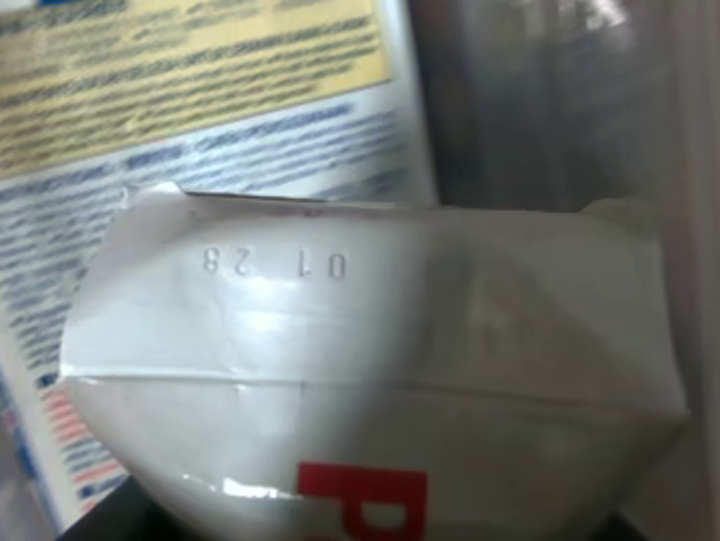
Pixel x=434, y=471 closer than pixel x=690, y=327? Answer yes or no.
Yes.

which is nearer, pixel x=170, y=205 or pixel x=9, y=234
pixel x=170, y=205

Depth reading at pixel x=211, y=523? I need it in centimeters. Digits only.
6.9

How far away does pixel x=413, y=535 sit from the point where this was shot? I need it in centimeters. Digits only.
6.5

